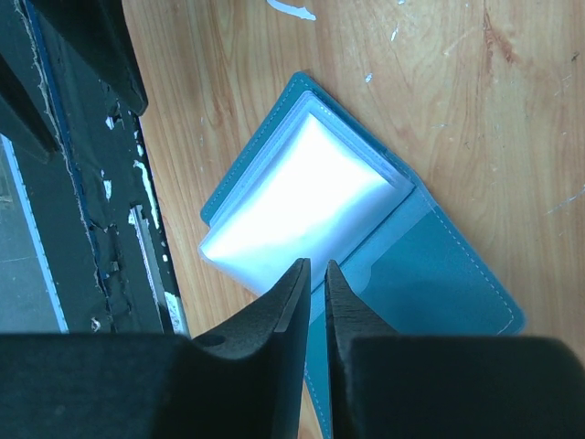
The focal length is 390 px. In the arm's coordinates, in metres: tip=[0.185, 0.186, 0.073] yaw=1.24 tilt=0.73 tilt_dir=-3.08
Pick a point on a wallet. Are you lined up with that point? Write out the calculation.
Wallet: at (319, 198)
Going straight down, the gripper lands at: (348, 240)
Error right in the picture ≈ -0.013 m
Error up in the picture ≈ 0.020 m
Picture right, in the arm's axes = (cos(yaw), sin(yaw)) = (cos(1.24), sin(1.24)) = (0.325, 0.946)
Picture up, in the arm's axes = (-sin(yaw), cos(yaw)) = (-0.946, 0.325)
Move = error right × picture right + error up × picture up = -0.013 × (0.325, 0.946) + 0.020 × (-0.946, 0.325) = (-0.023, -0.006) m
Goal = tip + move = (0.185, 0.186) + (-0.023, -0.006) = (0.162, 0.180) m
Distance to move = √((-0.023)² + (-0.006)²) = 0.024 m
Lined up (within 0.02 m)? 0.024 ≥ 0.02, so no
